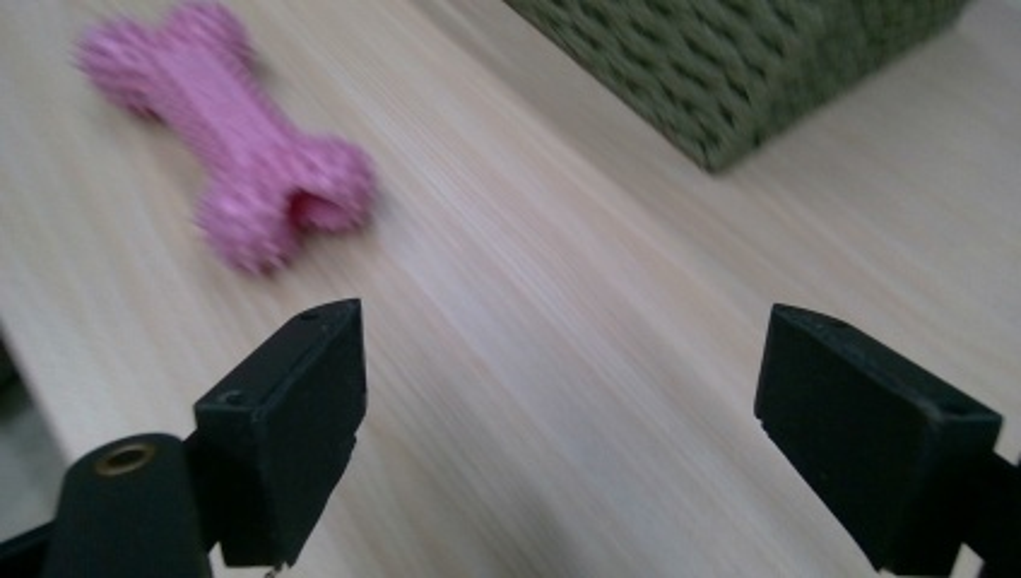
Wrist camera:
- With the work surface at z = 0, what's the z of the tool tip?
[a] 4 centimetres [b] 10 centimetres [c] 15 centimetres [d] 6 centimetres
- [d]
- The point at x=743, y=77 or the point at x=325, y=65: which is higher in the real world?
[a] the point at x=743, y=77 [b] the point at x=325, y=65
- [a]
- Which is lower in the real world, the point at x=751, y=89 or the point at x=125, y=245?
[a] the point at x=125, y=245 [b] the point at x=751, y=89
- [a]
